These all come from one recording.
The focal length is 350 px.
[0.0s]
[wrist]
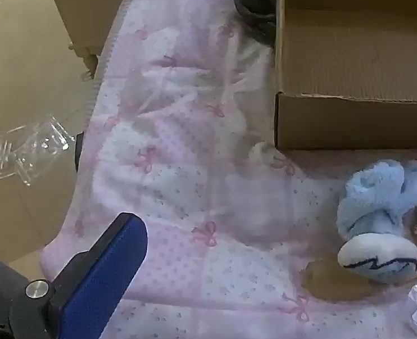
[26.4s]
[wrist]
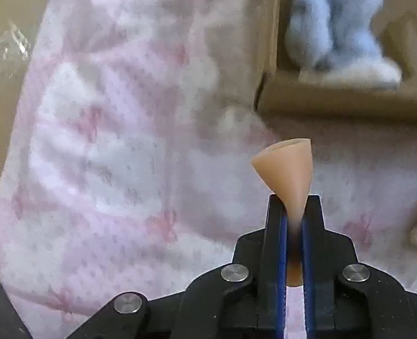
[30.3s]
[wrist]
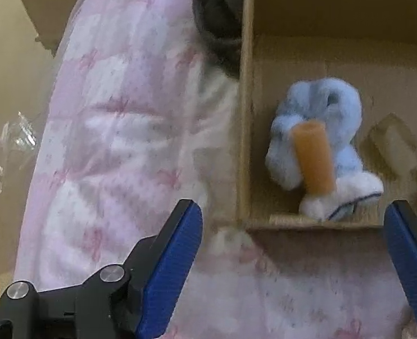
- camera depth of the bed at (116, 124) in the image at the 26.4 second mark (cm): 23.7
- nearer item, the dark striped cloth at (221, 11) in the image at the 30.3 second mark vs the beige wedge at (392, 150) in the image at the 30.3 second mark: beige wedge
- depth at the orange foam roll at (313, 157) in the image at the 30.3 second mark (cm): 21.4
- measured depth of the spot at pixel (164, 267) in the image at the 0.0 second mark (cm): 24.9
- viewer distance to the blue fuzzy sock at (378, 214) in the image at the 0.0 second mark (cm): 20.4
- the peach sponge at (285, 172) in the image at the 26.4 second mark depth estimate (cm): 11.8
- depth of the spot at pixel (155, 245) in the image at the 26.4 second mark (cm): 21.6
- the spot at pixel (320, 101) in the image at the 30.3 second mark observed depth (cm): 22.5
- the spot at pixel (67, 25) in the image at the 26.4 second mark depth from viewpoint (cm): 28.8
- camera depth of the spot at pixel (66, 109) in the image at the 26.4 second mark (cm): 24.9
